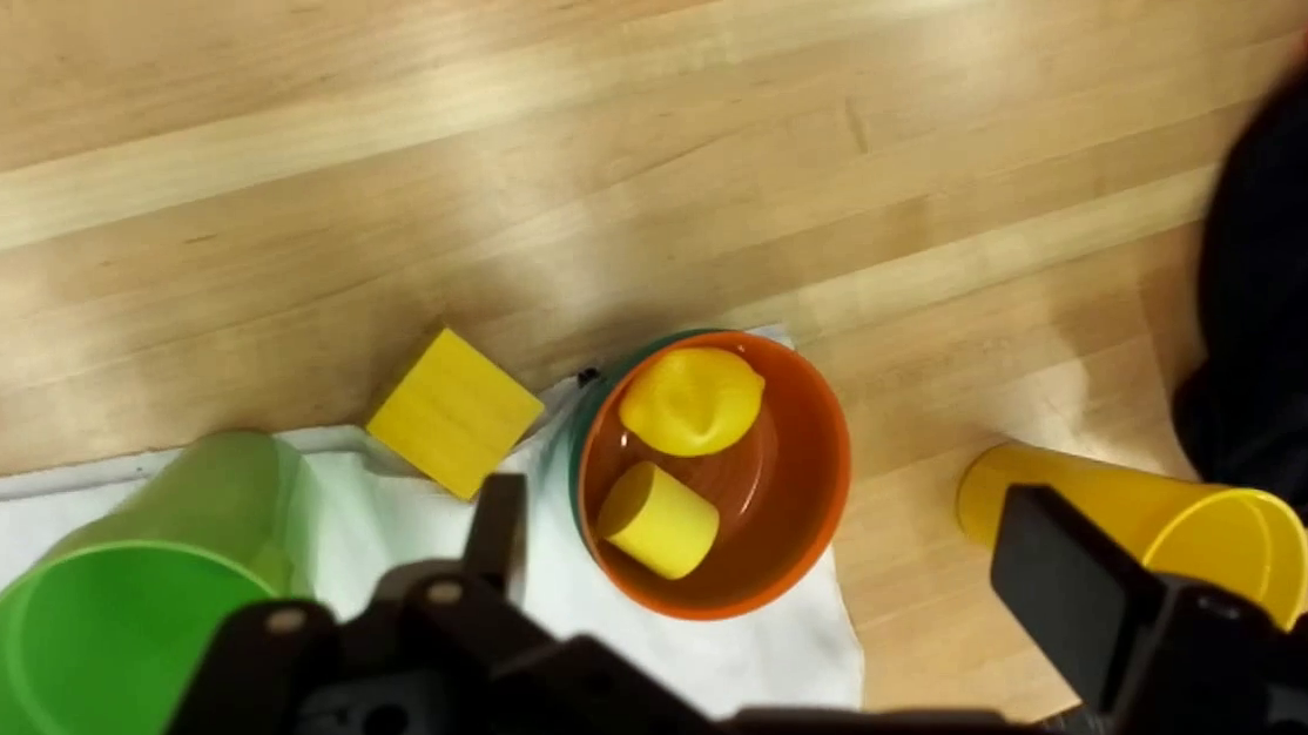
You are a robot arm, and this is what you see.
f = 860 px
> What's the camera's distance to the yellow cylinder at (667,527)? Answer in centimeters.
~36.0 centimeters
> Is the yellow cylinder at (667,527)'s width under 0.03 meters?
no
